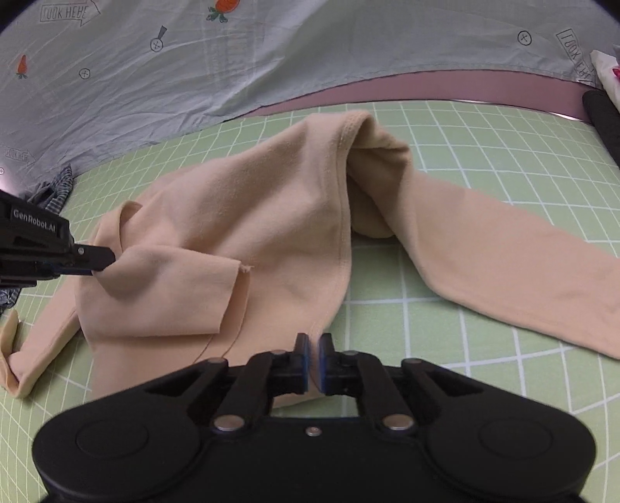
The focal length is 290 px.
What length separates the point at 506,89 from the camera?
309mm

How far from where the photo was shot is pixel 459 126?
29.6 cm

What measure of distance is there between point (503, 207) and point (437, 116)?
7.10 inches

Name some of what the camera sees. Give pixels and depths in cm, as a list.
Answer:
- green grid mat [484, 329]: 16.2 cm
- peach long-sleeved garment [271, 217]: 15.9 cm
- pink strip [426, 89]: 33.9 cm

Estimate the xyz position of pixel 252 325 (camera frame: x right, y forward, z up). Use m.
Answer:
(-0.039, 0.169, -0.035)

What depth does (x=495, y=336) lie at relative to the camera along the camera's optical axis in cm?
15.8

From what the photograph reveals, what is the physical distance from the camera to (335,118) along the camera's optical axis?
0.121m

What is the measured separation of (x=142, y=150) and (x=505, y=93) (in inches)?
24.73

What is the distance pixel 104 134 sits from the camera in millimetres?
426

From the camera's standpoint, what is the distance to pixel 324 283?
0.161 m

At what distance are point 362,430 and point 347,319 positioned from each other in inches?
5.05

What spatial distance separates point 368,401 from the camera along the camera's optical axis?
0.064 metres

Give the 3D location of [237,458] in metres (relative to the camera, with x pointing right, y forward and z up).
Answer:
(-0.015, 0.044, -0.036)

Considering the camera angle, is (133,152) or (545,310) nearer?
(545,310)

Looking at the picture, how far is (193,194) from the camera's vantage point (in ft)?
0.539

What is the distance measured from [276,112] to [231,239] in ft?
0.983

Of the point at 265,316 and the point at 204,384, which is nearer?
the point at 204,384

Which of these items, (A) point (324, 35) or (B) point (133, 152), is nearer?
(A) point (324, 35)
